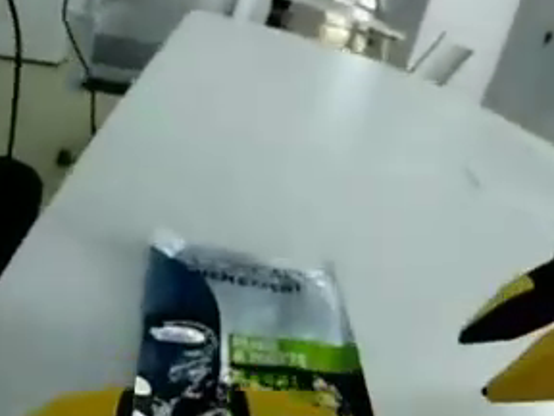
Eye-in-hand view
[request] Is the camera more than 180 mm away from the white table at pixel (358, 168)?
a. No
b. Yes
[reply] b
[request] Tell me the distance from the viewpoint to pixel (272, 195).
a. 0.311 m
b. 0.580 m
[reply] a
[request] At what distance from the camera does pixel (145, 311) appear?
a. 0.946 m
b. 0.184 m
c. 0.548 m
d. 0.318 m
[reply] b
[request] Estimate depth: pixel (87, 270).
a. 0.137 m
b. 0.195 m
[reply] b
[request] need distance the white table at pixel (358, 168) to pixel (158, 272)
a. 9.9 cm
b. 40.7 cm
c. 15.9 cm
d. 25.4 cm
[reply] d
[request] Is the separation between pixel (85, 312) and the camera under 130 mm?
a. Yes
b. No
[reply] b
